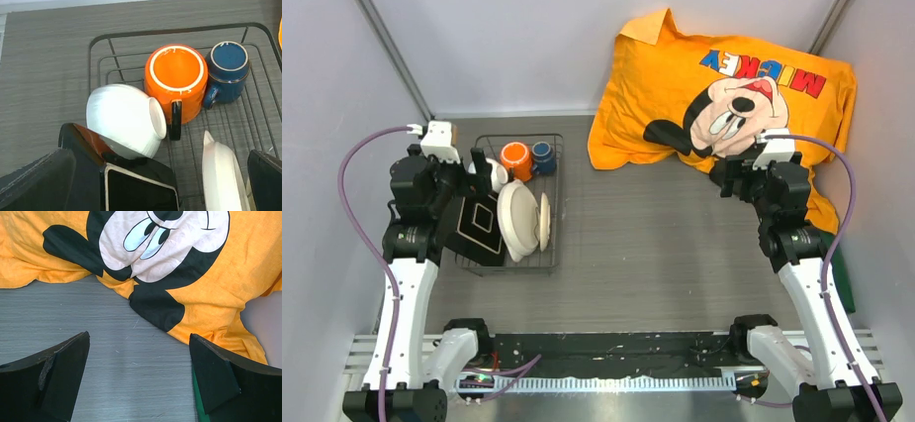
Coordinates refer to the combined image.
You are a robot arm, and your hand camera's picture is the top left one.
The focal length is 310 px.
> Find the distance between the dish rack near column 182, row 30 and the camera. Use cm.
56.3
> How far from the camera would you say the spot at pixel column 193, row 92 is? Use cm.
38.1
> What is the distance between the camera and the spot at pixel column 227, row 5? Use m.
0.587
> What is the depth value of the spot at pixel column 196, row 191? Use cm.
42.1
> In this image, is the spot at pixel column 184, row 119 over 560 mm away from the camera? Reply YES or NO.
NO
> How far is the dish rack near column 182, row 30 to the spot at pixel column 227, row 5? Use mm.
110
